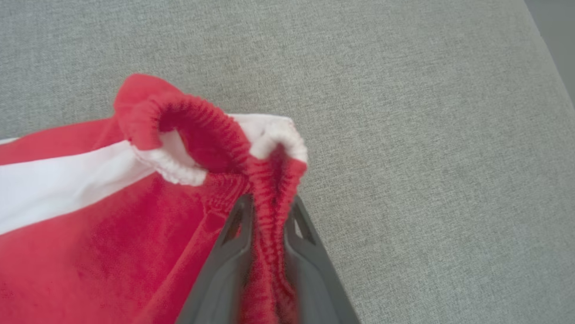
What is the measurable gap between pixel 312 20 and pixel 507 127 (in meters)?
0.14

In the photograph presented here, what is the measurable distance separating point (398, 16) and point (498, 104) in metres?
0.08

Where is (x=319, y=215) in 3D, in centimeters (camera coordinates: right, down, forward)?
(1.7, 2.8, 15.0)

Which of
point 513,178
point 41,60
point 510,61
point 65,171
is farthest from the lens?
point 510,61

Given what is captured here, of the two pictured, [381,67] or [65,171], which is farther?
[381,67]

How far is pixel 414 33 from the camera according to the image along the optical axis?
0.19 meters

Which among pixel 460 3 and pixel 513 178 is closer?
pixel 513 178

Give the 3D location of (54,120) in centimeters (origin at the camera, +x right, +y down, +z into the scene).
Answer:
(-12.2, -2.2, 14.6)

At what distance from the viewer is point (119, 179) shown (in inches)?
5.15

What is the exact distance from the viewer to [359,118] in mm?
168

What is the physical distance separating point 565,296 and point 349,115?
0.17 m

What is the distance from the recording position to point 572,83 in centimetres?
61.8

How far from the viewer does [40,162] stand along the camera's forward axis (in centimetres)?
12.9

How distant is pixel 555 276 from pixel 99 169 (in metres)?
0.26

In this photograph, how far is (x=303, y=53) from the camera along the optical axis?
174 mm

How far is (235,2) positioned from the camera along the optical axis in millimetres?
178

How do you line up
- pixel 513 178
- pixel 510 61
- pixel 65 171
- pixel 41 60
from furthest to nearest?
pixel 510 61
pixel 513 178
pixel 41 60
pixel 65 171

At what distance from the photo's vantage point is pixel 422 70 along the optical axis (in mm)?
184

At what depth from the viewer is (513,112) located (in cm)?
18.7

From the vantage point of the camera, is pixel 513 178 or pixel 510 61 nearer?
pixel 513 178

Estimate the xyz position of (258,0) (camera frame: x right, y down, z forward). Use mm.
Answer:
(-18, -96, 180)

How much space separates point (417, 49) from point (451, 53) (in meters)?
0.02
